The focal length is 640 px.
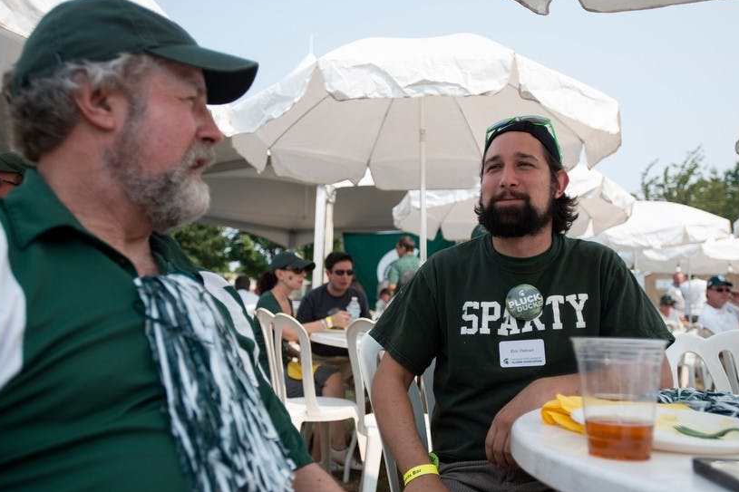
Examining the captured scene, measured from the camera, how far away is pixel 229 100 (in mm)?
1582

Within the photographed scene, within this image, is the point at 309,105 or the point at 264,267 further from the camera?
the point at 264,267

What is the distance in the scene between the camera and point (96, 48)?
1.25 metres

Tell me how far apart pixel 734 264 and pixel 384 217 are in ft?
28.8

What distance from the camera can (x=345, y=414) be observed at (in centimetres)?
425

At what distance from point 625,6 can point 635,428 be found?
1905 millimetres

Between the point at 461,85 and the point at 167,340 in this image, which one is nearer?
the point at 167,340

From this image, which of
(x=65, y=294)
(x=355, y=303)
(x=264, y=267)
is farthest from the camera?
(x=264, y=267)

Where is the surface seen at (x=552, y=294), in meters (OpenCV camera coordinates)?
(0.58, 0.16, 2.04)

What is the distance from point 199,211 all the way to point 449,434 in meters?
1.13

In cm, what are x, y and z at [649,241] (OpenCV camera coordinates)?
(507, -8, 1161)

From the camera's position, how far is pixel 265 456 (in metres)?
1.17

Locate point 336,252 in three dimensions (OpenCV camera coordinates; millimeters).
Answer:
(-302, 59, 5959)

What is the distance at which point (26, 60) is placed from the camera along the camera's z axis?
4.17 ft

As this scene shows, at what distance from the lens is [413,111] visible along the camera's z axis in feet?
18.9

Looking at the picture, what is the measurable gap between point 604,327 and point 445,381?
0.54 metres

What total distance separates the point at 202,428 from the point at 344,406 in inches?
133

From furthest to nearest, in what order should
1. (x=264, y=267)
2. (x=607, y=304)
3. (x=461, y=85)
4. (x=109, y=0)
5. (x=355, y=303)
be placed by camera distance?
(x=264, y=267), (x=355, y=303), (x=461, y=85), (x=607, y=304), (x=109, y=0)

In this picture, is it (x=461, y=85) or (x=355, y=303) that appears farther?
(x=355, y=303)

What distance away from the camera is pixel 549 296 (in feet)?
6.68

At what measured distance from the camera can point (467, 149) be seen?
19.8 feet

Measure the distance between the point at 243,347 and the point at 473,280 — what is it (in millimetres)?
947

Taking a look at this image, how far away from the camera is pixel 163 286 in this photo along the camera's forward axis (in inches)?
47.5
